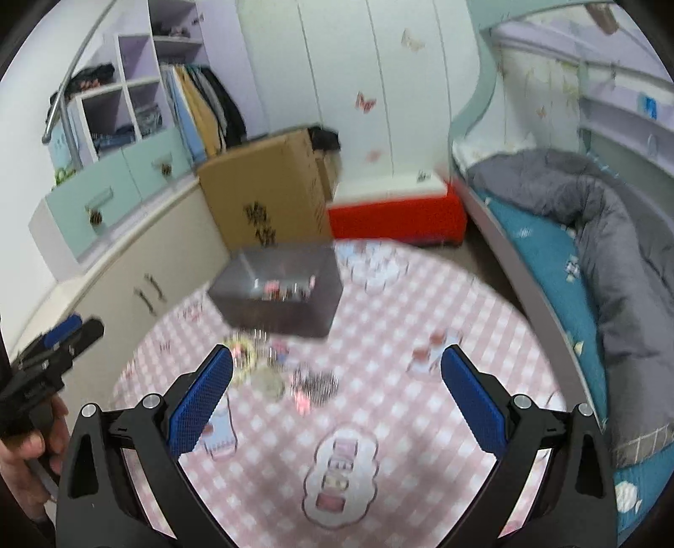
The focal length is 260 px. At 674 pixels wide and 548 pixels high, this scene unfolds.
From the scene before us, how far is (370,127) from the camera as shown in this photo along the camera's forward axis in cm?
138.5

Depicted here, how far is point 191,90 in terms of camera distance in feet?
2.861

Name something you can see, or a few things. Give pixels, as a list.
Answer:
- box (280, 295)
- silver chain (318, 384)
- bracelet (240, 354)

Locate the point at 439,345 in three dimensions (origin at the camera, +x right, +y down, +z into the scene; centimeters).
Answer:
(10.7, 7.3, 24.8)

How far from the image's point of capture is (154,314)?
72.1cm

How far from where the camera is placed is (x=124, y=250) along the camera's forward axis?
61.5cm

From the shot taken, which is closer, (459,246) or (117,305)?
(117,305)

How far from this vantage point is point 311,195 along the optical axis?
1.045 m

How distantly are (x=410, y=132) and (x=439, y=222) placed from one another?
1.921 ft

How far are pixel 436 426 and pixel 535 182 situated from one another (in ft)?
3.978

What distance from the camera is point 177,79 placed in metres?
0.781

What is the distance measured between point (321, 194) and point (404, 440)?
1.190 meters

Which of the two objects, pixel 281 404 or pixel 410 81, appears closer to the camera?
pixel 281 404

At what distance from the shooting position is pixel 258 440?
20.3cm

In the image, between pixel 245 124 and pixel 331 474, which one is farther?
pixel 245 124

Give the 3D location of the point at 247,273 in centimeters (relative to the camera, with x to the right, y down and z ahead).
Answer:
(-13.0, -0.2, 36.8)

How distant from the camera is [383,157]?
149.7cm

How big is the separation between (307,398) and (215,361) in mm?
166
